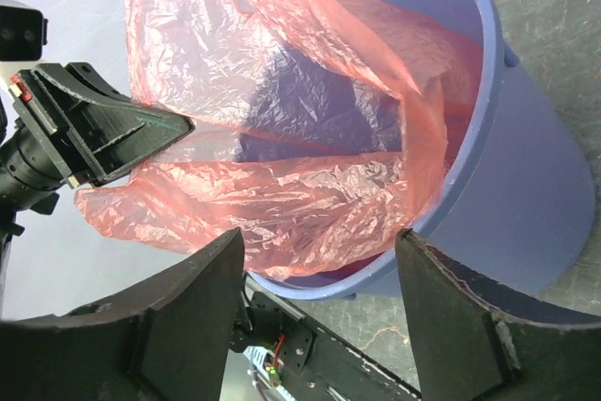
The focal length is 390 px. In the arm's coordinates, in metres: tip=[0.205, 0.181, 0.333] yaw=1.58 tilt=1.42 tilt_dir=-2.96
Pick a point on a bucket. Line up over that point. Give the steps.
Bucket: at (509, 223)
Going straight down, the gripper lands at: (588, 318)
Gap right in the image ≈ 0.014 m (as if seen from straight overhead; perspective puts the point's pixel left of the landing spot)
Gap up in the image ≈ 0.042 m
Image right, in the arm's axes = (cos(yaw), sin(yaw)) = (cos(1.58), sin(1.58)) = (-0.009, 1.000)
Image up, in the arm's axes = (-sin(yaw), cos(yaw)) = (-1.000, -0.009)
Move = gap right · image right + gap up · image up = 0.014 · (-0.009, 1.000) + 0.042 · (-1.000, -0.009) = (-0.042, 0.014) m
Target = tip + move = (0.205, 0.181) + (-0.042, 0.014) = (0.163, 0.195) m
Length of the move = √((-0.042)² + 0.014²) = 0.044 m
Lined up before moving (within 0.02 m)? 0.044 ≥ 0.02, so no
